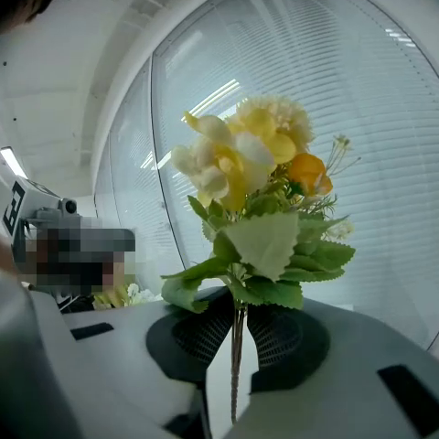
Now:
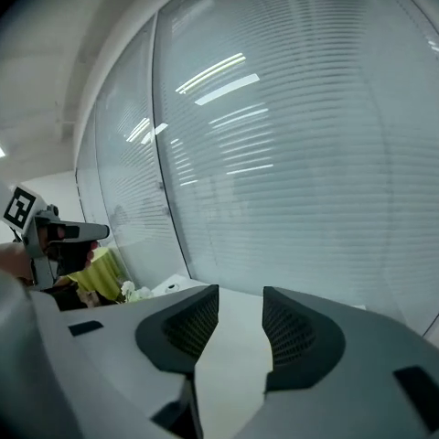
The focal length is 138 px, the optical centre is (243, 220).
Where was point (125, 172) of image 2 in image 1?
[139, 196]
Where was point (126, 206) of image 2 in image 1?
[141, 227]
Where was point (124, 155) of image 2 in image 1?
[137, 180]
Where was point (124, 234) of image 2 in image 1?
[140, 252]
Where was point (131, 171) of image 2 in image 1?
[144, 195]
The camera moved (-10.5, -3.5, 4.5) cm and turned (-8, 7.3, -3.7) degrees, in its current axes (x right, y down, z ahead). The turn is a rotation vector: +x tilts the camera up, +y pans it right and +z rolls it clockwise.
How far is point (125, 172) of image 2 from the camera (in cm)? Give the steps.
In image 1: (139, 196)
Lens distortion: too large to triangulate
Depth ≈ 64.8 cm
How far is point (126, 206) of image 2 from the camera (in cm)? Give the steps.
In image 1: (141, 227)
Lens distortion: too large to triangulate
Depth ≈ 74.3 cm
